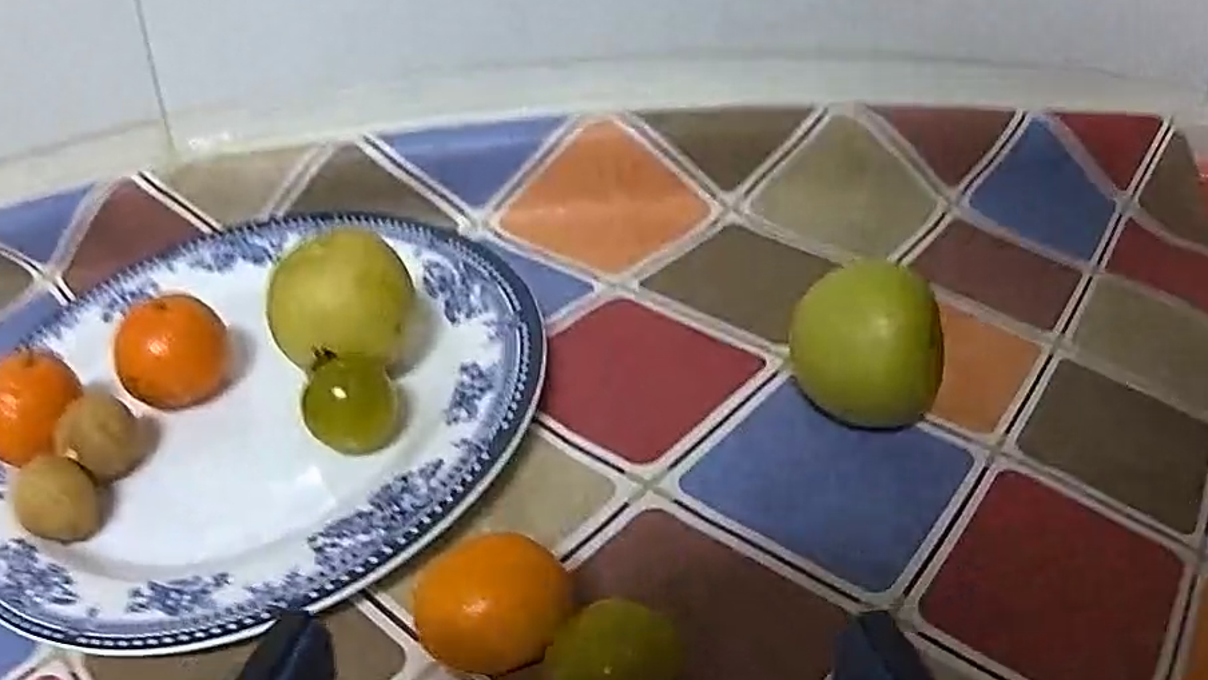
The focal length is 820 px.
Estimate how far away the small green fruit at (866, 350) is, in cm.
24.0
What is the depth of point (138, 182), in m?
0.33
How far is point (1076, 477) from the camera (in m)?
0.22
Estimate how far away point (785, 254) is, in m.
0.33
